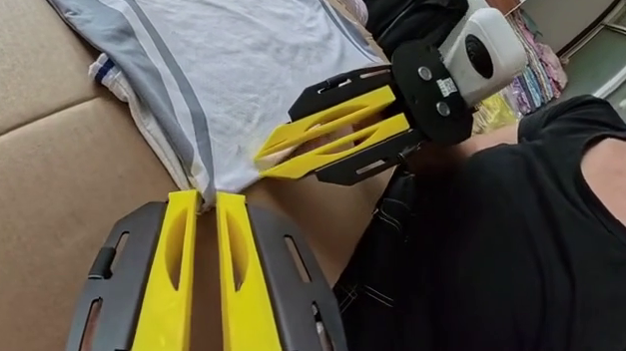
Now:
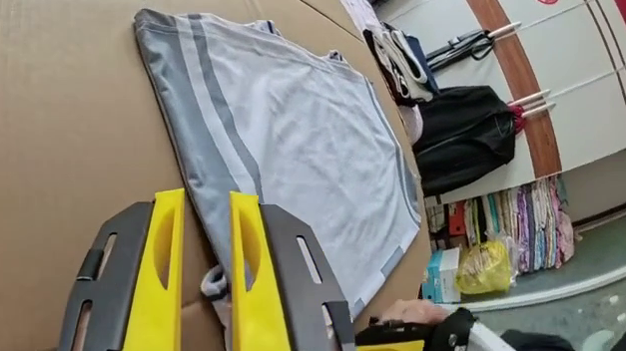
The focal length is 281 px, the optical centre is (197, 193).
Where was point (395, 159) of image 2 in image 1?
[323, 9]
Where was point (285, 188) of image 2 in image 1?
[176, 16]
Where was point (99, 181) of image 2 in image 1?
out of view
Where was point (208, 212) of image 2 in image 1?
[86, 27]
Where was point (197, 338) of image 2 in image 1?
[101, 123]
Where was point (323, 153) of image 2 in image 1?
out of view
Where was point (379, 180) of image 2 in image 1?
[308, 23]
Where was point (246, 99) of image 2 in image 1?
out of view
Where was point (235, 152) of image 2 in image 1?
out of view
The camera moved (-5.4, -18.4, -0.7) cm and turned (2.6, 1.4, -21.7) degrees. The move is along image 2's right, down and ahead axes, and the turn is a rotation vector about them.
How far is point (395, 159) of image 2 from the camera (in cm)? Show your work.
In image 1: (323, 9)
Lens distortion: too large to triangulate
Estimated depth ≈ 56.2 cm
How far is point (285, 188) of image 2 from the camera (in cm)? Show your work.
In image 1: (176, 16)
Lens distortion: too large to triangulate
Estimated depth ≈ 30.5 cm
